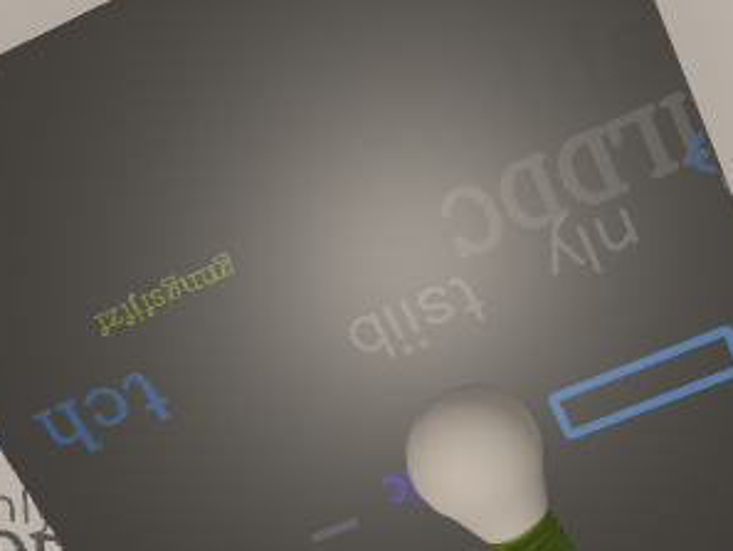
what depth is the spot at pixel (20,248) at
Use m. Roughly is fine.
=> 0.24 m
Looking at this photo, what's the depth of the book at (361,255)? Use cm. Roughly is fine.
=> 23 cm
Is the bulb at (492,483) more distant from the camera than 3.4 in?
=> Yes
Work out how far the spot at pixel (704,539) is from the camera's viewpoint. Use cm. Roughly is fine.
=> 24 cm
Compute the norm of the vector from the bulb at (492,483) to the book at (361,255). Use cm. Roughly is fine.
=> 5 cm
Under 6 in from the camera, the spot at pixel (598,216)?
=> No
